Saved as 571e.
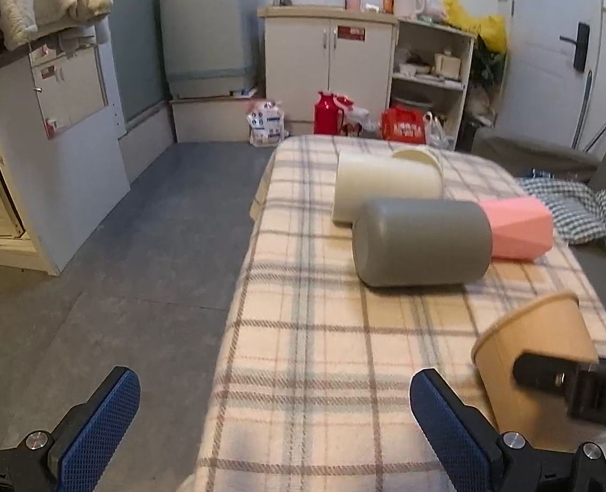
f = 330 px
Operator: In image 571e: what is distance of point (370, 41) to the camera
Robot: approx. 152.8 cm
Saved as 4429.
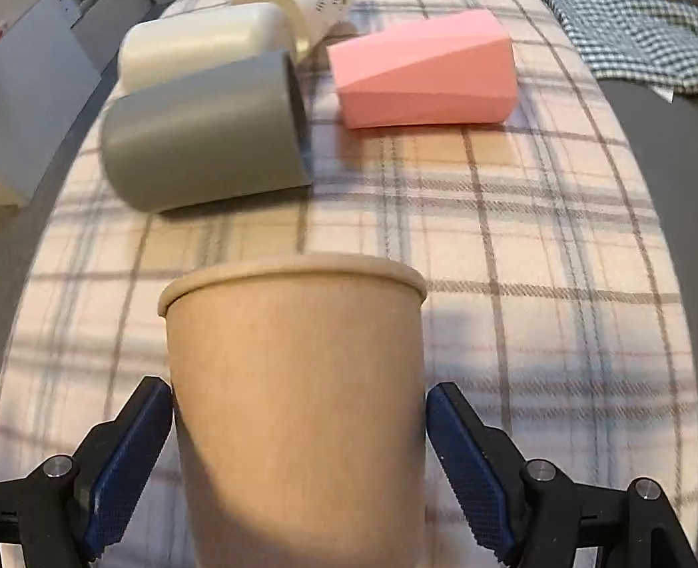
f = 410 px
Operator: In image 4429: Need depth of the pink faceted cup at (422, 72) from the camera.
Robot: approx. 18.6 cm
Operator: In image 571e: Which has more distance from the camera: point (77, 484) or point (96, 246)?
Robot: point (96, 246)
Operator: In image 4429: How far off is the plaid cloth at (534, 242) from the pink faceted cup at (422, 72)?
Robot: approx. 10.1 cm
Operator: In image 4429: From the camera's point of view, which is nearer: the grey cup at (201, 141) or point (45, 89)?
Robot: the grey cup at (201, 141)
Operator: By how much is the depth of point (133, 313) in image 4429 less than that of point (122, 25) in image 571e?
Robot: 93.9 cm
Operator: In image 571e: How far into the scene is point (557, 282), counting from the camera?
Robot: approx. 27.9 cm
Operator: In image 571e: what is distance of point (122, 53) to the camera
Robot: approx. 120.0 cm
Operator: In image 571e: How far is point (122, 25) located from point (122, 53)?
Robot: approx. 15.2 cm
